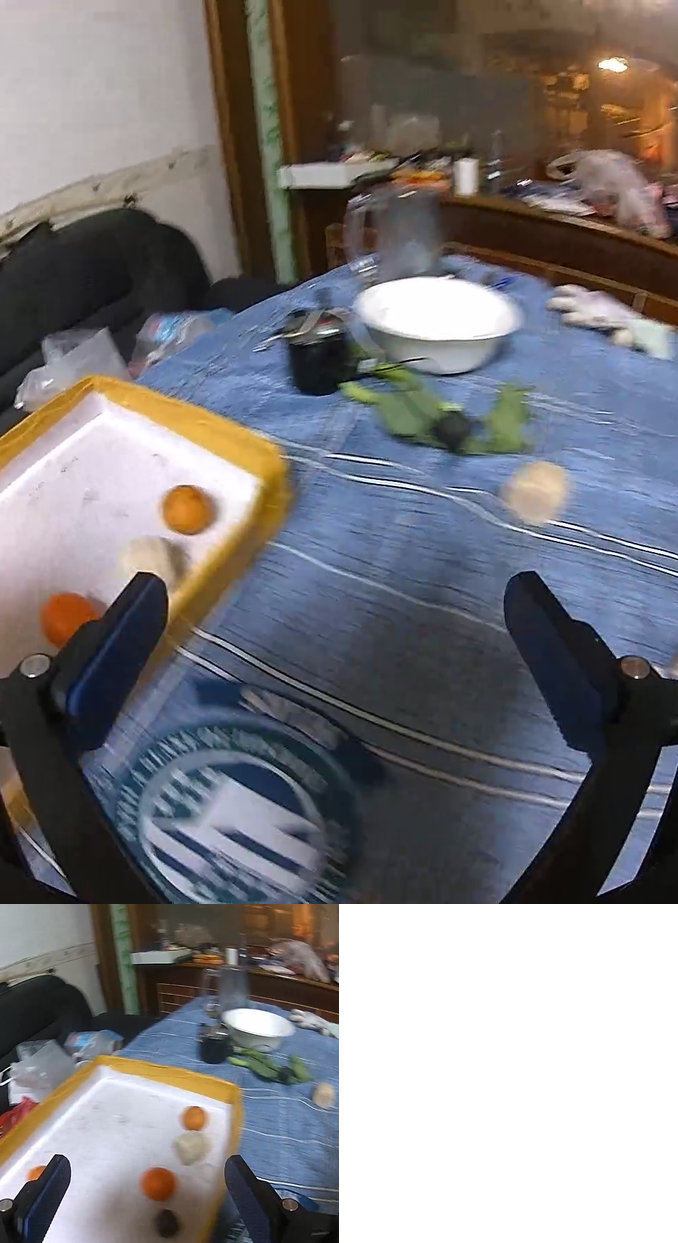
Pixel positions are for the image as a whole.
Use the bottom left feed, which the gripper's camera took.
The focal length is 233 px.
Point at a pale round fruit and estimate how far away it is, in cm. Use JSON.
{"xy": [191, 1147], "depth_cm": 21.6}
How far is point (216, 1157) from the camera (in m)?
0.230
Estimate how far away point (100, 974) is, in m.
1.147
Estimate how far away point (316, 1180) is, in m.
0.188
